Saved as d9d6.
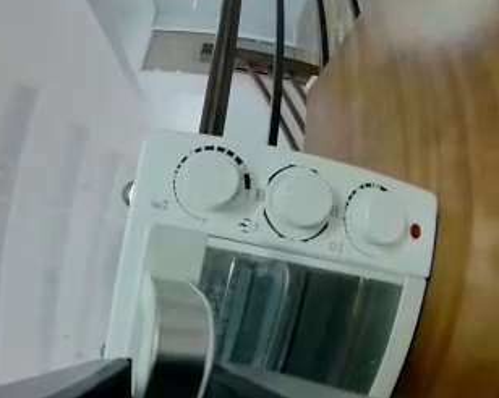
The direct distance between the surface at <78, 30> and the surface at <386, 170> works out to 9 feet.
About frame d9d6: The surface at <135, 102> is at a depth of 10 feet.
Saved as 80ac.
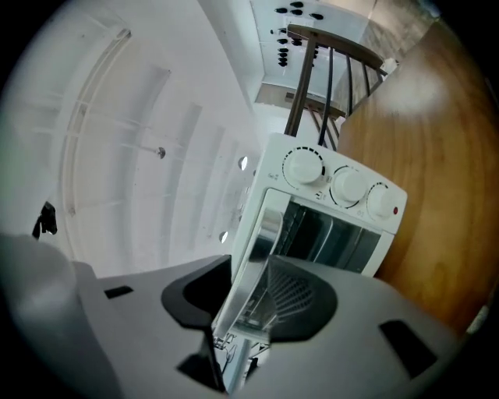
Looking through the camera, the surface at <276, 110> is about 10 feet away.
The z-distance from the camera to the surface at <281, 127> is 11 feet.
